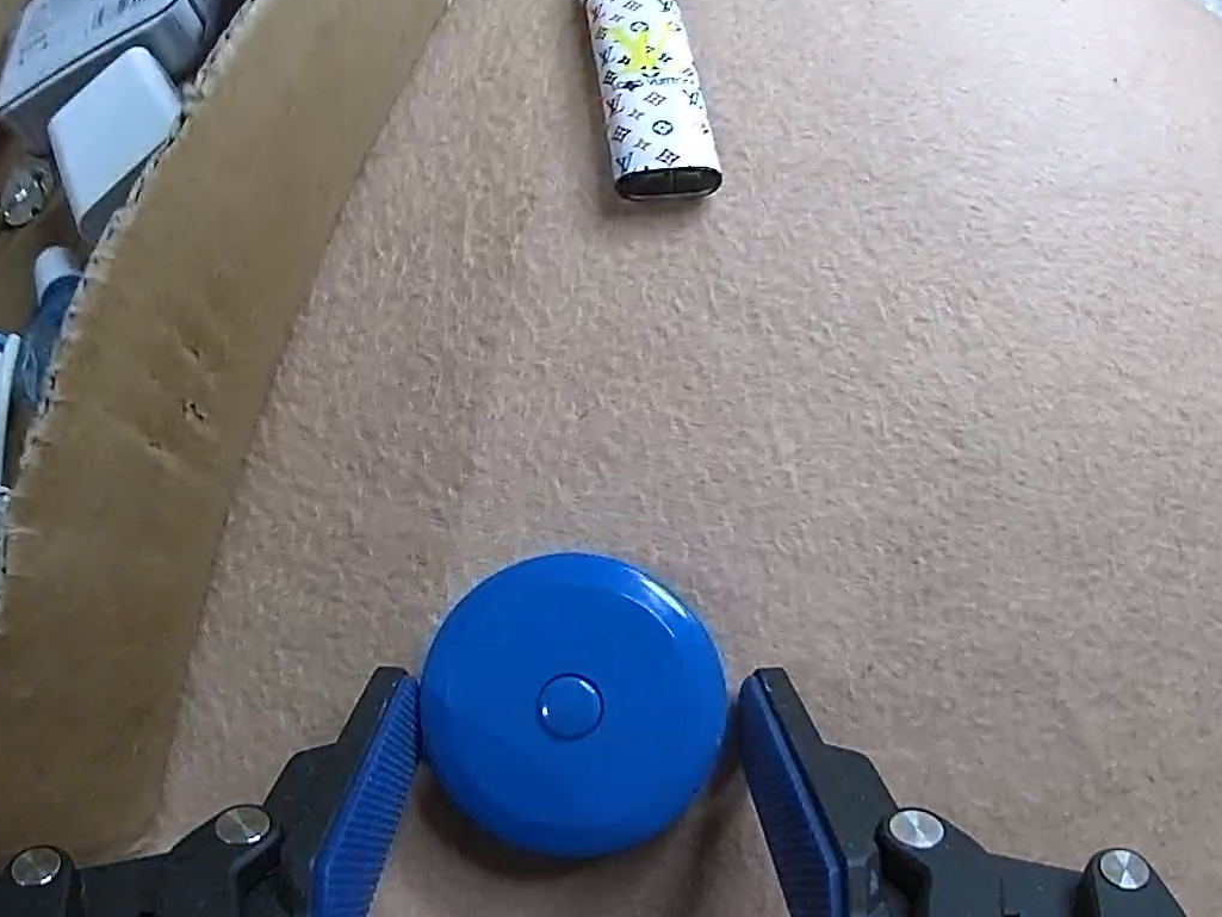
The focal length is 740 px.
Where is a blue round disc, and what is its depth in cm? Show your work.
Position in the image: (570, 687)
Opposite edges: (451, 610), (690, 800)
Size in pixels = sqrt((690 - 451)^2 + (800 - 610)^2) = 305 px
Real size: about 4.8 cm
Distance = focal length * real size / size in pixels = 740 * 4.8 / 305 = 11.6 cm
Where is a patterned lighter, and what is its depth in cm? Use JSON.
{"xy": [663, 148], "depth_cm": 13.9}
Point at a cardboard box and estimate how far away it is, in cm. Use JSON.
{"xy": [106, 676], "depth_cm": 9.6}
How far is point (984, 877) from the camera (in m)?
0.06
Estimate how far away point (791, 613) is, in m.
0.13
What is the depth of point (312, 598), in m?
0.13
